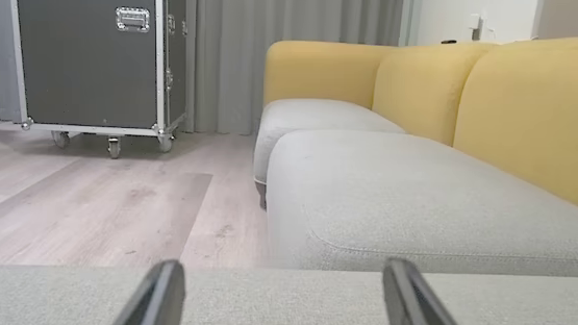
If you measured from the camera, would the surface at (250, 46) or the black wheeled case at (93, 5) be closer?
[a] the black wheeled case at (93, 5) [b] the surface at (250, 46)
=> [a] the black wheeled case at (93, 5)
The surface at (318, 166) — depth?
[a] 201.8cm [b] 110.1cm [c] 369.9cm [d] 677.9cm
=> [b] 110.1cm
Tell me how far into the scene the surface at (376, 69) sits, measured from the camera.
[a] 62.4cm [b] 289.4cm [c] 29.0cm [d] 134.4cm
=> [b] 289.4cm
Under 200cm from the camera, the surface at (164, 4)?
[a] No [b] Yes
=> [a] No
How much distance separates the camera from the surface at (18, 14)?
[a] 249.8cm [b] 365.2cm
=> [a] 249.8cm
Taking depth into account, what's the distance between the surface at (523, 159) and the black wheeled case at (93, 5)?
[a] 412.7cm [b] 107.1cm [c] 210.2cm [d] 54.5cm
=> [c] 210.2cm
